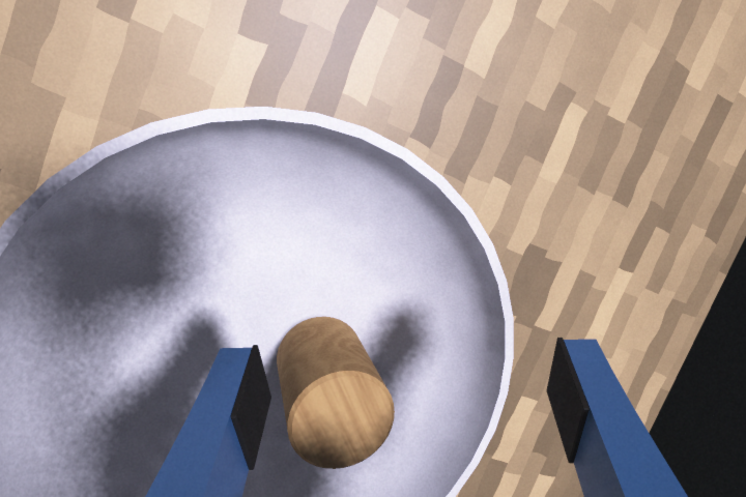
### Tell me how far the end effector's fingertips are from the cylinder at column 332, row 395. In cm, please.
approx. 3.4 cm

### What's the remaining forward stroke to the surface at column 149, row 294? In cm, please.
approx. 4.6 cm

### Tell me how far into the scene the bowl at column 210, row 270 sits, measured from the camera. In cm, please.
approx. 16.6 cm

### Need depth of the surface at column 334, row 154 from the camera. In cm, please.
approx. 15.0 cm

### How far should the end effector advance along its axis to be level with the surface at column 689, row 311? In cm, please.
approx. 9.9 cm

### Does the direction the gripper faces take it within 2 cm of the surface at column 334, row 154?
no

